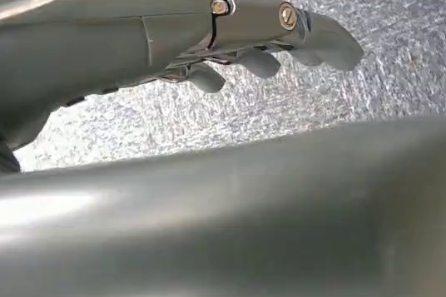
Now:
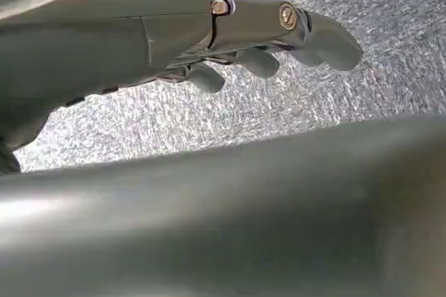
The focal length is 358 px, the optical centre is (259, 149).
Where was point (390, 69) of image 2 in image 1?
[428, 47]
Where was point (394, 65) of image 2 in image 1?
[433, 43]
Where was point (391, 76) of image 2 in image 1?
[428, 54]
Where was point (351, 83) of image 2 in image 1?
[384, 61]
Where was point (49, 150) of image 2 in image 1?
[70, 121]
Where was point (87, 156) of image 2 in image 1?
[108, 128]
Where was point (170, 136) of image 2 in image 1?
[192, 111]
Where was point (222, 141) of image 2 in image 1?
[246, 117]
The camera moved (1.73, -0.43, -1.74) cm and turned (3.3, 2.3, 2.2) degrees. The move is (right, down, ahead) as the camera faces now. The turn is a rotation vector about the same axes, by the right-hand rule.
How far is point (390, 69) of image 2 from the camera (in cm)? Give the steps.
Same point in image 1: (428, 47)
Lens distortion: small
Corrected for the turn = (428, 47) rotated by (-3.3, -2.3, -2.2) degrees = (405, 65)
Parallax in x = 405 - 390 = 15 px
Pixels from centre = 405 - 259 = 146 px
Depth = (focal length × move right - pixels from centre × move ahead) / parallax = (358 × 1.73 - 146 × (-1.74)) / 15 = (619.34 - (-254.04)) / 15 = 873.38 / 15 = 58.2 cm
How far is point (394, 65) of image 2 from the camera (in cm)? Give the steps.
Same point in image 1: (433, 43)
Lens distortion: small
Corrected for the turn = (433, 43) rotated by (-3.3, -2.3, -2.2) degrees = (409, 61)
Parallax in x = 409 - 394 = 15 px
Pixels from centre = 409 - 259 = 150 px
Depth = (focal length × move right - pixels from centre × move ahead) / parallax = (358 × 1.73 - 150 × (-1.74)) / 15 = (619.34 - (-261)) / 15 = 880.34 / 15 = 58.7 cm
